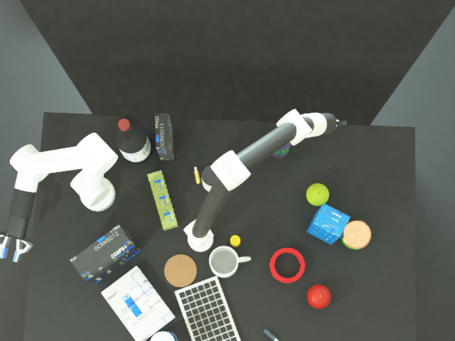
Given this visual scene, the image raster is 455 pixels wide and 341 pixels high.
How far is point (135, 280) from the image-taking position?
220.6cm

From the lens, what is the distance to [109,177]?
90.59 inches

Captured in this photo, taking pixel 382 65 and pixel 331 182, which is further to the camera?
pixel 382 65

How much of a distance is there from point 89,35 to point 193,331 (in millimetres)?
925

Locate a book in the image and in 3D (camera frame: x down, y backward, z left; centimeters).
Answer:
[138, 305], at (38.3, -219.3, 25.4)

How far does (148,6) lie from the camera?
2.073 metres

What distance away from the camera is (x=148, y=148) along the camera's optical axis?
2.240m

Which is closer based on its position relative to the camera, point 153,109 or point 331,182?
point 331,182

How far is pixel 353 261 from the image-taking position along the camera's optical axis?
2252 mm

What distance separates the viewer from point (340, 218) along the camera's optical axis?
208.7 centimetres

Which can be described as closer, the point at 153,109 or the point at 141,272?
the point at 141,272

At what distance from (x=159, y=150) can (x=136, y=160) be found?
11.1 cm

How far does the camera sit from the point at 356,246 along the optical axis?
7.300 ft

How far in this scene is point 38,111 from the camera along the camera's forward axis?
10.588 ft

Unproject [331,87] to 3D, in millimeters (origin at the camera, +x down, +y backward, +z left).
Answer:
(-292, -2701, -365)

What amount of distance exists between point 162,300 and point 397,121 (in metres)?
1.455

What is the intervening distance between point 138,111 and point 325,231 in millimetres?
1269

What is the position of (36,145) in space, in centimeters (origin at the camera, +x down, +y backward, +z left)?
(-10.5, -319.9, 79.2)
